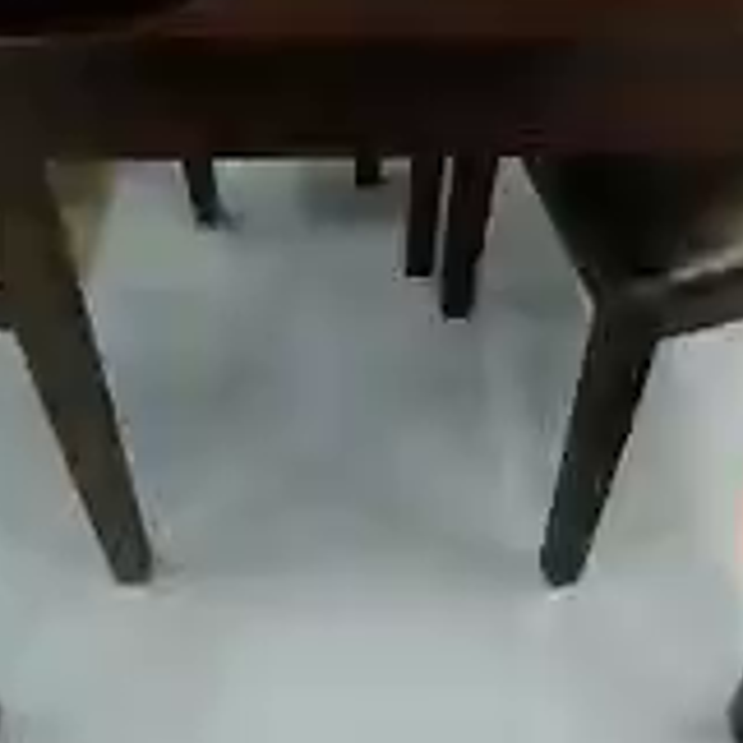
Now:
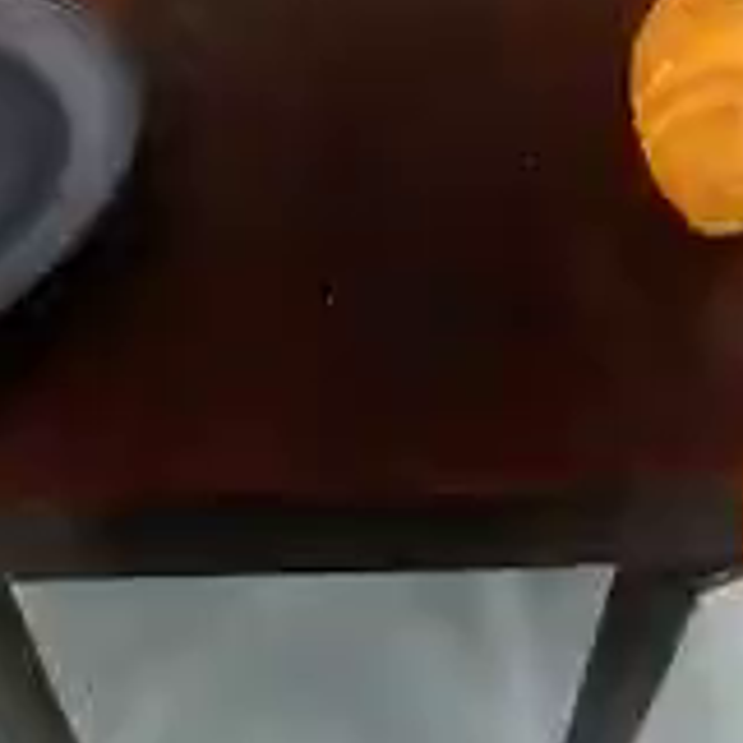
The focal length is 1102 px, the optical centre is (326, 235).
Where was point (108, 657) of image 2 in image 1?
[170, 451]
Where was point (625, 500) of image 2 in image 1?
[567, 53]
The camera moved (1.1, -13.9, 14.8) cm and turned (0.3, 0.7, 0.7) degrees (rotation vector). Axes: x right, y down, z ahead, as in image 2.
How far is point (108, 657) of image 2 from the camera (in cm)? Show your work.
In image 1: (170, 451)
Lens distortion: small
Without the rotation = (170, 451) rotated by (-0.3, -0.7, -0.7) degrees = (159, 459)
Shift in y = 459 − 657 = -198 px
Pixels from centre = 459 − 235 = 224 px
Depth = (focal length × move down − pixels from centre × move ahead) / shift = (1102 × (-13.9) − 224 × 14.8) / (-198) = (-15317.8 − 3315.2) / (-198) = -18633 / (-198) = 94.1 cm
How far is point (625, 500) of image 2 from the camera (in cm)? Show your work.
In image 1: (567, 53)
Lens distortion: small
Without the rotation = (567, 53) rotated by (-0.3, -0.7, -0.7) degrees = (551, 57)
Shift in y = 57 − 500 = -443 px
Pixels from centre = 57 − 235 = -178 px
Depth = (focal length × move down − pixels from centre × move ahead) / shift = (1102 × (-13.9) − (-178) × 14.8) / (-443) = (-15317.8 − (-2634.4)) / (-443) = -12683.4 / (-443) = 28.6 cm
